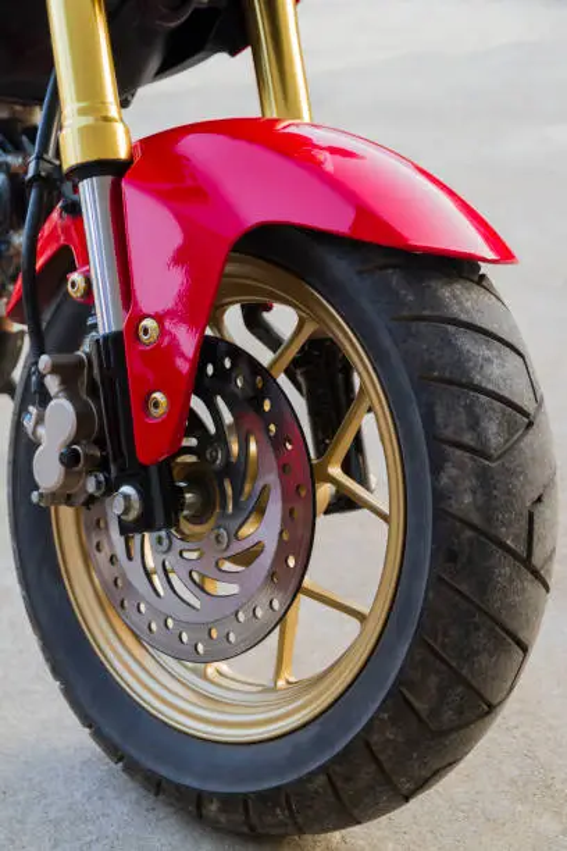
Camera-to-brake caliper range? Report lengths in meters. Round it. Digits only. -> 1.19
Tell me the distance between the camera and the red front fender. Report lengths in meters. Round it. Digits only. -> 1.13
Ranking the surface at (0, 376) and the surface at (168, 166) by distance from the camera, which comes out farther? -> surface at (0, 376)
